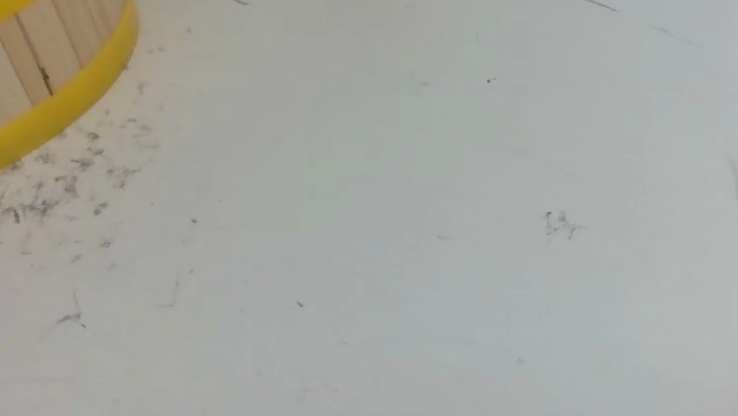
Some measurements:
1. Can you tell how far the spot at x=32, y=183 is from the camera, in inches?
I'd estimate 14.8 inches.
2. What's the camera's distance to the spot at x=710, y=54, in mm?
Its depth is about 373 millimetres.
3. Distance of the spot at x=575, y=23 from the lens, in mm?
Roughly 404 millimetres.
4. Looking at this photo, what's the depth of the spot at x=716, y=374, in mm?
Around 256 millimetres.
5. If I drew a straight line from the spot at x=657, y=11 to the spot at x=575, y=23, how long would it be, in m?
0.037 metres or so.
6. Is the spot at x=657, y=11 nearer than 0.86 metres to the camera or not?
yes
